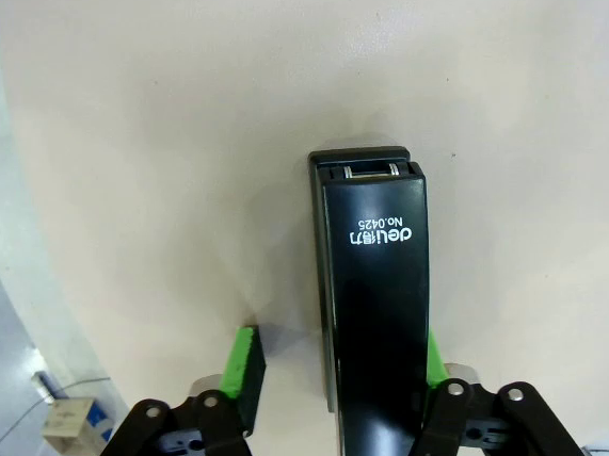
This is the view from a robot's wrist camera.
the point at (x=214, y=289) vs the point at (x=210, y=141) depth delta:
0.8 in.
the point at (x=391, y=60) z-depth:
4.5 in.
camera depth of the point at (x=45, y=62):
4.6 in.
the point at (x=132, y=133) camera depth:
5.0 in.
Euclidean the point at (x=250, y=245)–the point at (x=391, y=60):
3.2 in.
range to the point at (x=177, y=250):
5.6 in.
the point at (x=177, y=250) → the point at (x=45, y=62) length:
3.7 in.
